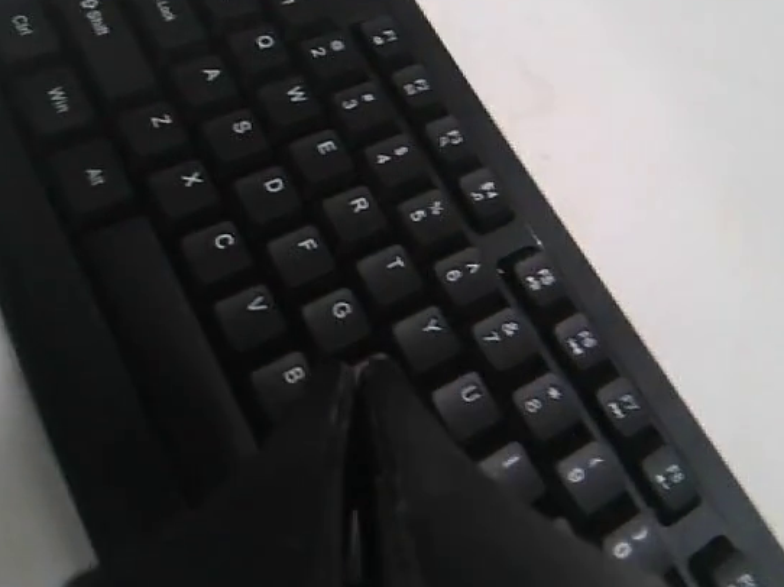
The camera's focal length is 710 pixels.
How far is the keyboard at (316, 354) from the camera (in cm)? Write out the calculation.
Actual size ~ 14.7 cm
Endpoints: (79, 513), (546, 201)
Apparent size = sqrt((546 - 79)**2 + (513 - 201)**2) = 562 px
Distance = focal length * actual size / apparent size = 710 * 14.7 / 562 = 18.6 cm
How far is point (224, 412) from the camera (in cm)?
16.5
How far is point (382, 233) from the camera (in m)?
0.192
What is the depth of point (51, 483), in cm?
16.8
